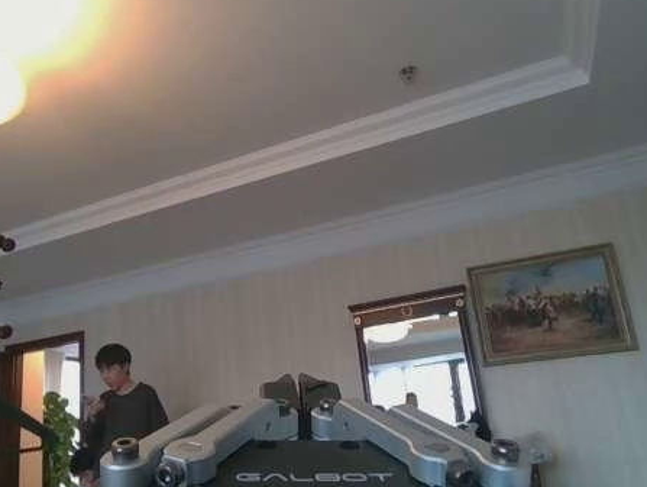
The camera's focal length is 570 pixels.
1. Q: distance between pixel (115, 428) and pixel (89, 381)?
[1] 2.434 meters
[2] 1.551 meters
2
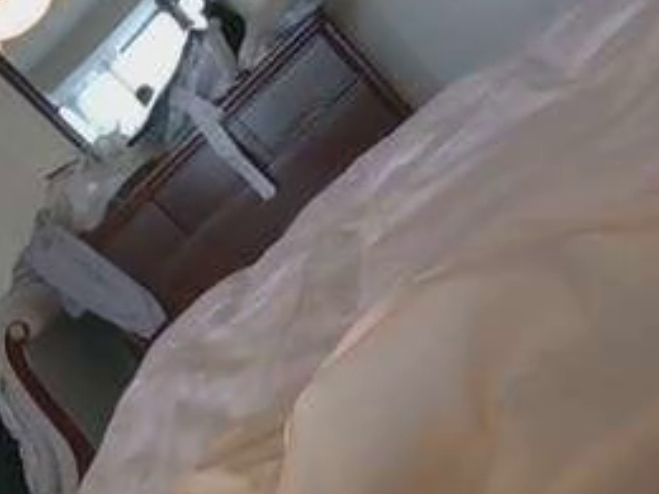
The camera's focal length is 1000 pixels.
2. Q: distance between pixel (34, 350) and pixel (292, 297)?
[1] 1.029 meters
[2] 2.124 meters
2
